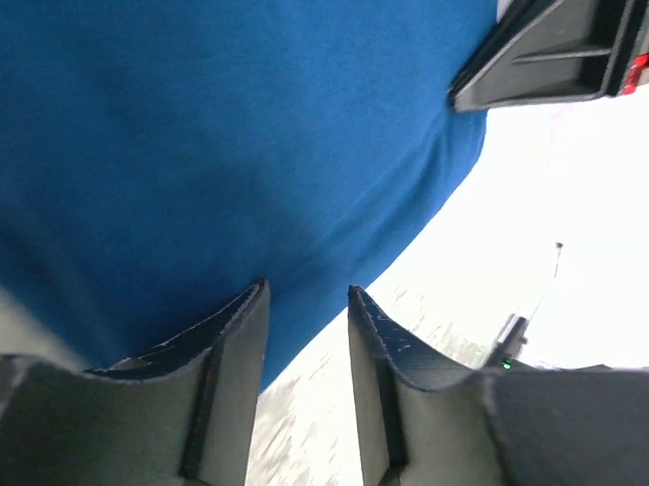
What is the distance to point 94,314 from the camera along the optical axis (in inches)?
4.29

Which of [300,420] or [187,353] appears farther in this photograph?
[300,420]

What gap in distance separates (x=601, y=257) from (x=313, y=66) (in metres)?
0.695

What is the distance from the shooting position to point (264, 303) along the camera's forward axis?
12.1 centimetres

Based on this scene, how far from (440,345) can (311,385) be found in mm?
182

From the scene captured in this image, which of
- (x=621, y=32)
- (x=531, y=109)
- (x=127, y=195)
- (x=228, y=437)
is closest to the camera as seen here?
(x=228, y=437)

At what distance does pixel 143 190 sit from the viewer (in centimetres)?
10.6

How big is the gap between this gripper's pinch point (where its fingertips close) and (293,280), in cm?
1.9

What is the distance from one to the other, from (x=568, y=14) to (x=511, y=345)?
45.9 centimetres

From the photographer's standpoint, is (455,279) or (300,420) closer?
(300,420)

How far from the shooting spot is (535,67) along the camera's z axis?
21.3 cm

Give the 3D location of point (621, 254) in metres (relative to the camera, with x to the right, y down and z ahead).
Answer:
(0.475, 0.014, 0.625)

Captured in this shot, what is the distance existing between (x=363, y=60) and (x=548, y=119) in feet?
1.191

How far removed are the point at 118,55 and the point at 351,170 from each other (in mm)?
101

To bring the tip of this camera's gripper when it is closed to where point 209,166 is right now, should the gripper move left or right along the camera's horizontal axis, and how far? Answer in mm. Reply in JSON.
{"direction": "left", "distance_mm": 28}

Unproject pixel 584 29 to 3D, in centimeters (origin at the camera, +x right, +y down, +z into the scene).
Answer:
(13.7, -11.3, 20.6)

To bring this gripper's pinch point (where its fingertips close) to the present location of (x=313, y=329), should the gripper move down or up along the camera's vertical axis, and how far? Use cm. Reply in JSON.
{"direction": "down", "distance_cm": 2.3}

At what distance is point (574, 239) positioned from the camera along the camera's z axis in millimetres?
664

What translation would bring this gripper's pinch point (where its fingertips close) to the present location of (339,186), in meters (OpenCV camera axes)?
(0.013, -0.043, 0.019)

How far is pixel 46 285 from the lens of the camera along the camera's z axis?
98 mm

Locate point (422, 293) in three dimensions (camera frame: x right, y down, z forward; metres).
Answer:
(0.076, 0.036, 0.303)

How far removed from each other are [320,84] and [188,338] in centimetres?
10.0

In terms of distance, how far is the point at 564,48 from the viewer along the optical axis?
0.685 ft

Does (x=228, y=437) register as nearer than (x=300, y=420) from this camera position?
Yes

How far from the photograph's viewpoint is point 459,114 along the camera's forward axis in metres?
0.232

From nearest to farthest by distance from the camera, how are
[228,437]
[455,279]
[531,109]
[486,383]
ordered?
[486,383] < [228,437] < [455,279] < [531,109]

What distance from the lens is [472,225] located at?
1.121 ft
